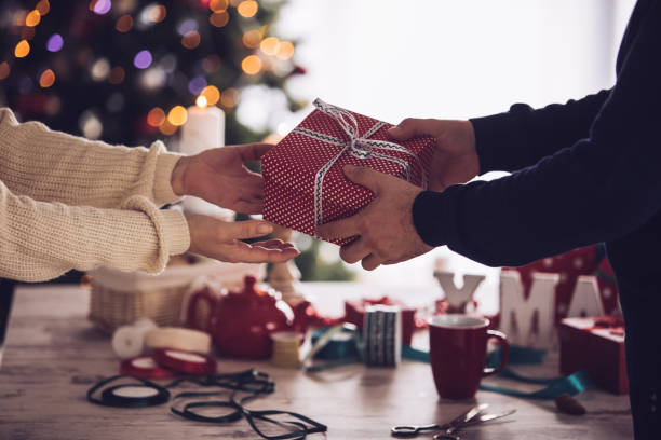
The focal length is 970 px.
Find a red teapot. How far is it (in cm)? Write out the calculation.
Pixel: (245, 319)
Opposite edges: (187, 315), (304, 326)
Size in the image = √((304 - 187)² + (326 - 315)²) = 118 px
Physical size ≈ 17.6 cm
Distance = focal length · physical size / size in the image = 970 · 17.6 / 118 = 144.7 cm
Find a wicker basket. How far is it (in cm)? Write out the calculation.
Pixel: (154, 291)
Opposite edges: (90, 306), (265, 267)
Size in the image = √((265 - 90)² + (306 - 267)²) = 179 px
Physical size ≈ 28.5 cm
Distance = focal length · physical size / size in the image = 970 · 28.5 / 179 = 154.4 cm
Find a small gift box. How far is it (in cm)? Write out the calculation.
Pixel: (324, 160)
Opposite edges: (266, 194), (432, 138)
Size in the image = √((432 - 266)² + (194 - 138)²) = 175 px
Physical size ≈ 22.8 cm
Distance = focal length · physical size / size in the image = 970 · 22.8 / 175 = 126.4 cm
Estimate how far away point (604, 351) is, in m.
1.32
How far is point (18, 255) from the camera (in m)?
1.16
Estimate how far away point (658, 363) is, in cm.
108.7
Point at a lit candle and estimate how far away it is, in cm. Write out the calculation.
Pixel: (200, 141)
Opposite edges: (201, 97), (205, 214)
Size in the image = √((205 - 201)² + (214 - 97)²) = 117 px
Physical size ≈ 20.0 cm
Distance = focal length · physical size / size in the image = 970 · 20.0 / 117 = 165.8 cm
